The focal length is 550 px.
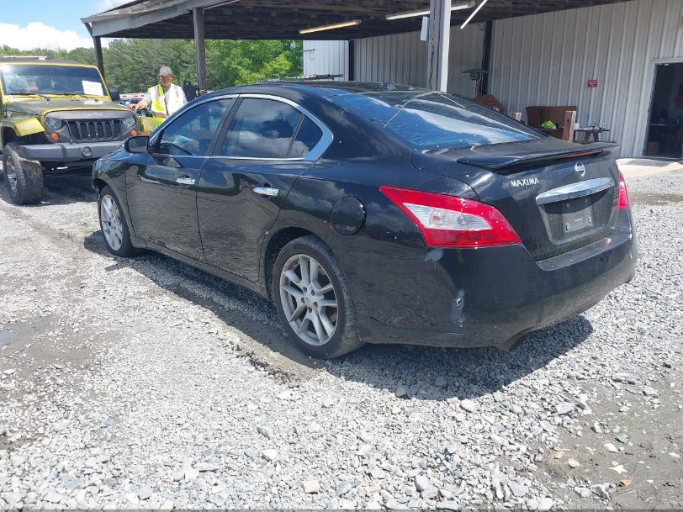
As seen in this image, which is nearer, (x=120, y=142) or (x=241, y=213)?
(x=241, y=213)

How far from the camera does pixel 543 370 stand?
3.19 m

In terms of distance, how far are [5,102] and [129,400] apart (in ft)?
25.9

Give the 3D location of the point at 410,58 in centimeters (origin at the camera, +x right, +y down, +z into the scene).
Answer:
(243, -701, 1951)

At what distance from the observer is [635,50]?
42.4ft

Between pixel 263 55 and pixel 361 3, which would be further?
pixel 263 55

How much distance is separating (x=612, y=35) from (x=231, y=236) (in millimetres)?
13115

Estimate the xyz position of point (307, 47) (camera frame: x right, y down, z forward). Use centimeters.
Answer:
(-149, -911, 2403)

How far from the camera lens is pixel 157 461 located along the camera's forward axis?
247cm

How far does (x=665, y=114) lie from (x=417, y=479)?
15617mm

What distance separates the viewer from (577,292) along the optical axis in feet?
9.47

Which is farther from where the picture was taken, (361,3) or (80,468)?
(361,3)

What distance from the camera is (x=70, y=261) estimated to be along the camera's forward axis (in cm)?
550

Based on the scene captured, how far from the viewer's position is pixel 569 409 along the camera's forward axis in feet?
9.20

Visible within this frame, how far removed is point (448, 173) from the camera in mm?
2659

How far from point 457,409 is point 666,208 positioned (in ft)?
20.1

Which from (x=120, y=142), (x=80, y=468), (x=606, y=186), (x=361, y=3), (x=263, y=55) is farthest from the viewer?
(x=263, y=55)

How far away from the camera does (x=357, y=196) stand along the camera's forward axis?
287 cm

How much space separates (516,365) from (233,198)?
2.08 metres

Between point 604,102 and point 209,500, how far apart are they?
569 inches

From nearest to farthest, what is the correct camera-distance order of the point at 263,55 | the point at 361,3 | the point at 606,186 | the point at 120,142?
1. the point at 606,186
2. the point at 120,142
3. the point at 361,3
4. the point at 263,55

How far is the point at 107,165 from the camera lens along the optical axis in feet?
17.2

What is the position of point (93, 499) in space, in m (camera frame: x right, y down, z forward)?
(-1.01, 0.99, 2.24)
